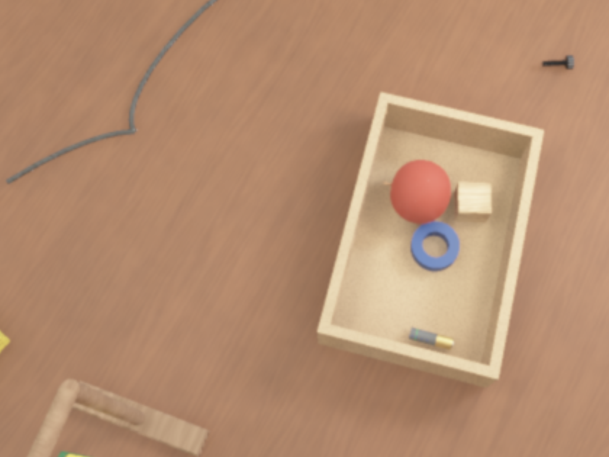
**how far away is the point at (515, 196) from the camera in this shot
Report lengths in centimetres. Round it. Number only.**
103

**The battery seen at (431, 338): more than 50 centimetres from the lens or not?**
yes

**From where this photo was taken, how far away is the point at (50, 99) in centimetres? Round it. Number only.**
112

**How far away does the point at (5, 392) sit from the point where this was shot in centimetres? Round it. Number only.**
101

**What depth does the camera see the point at (473, 296) at in centimetres? Round it. Number only.**
102

**depth of the point at (460, 260)
Report lengths in centimetres. Round it. Number only.**
104

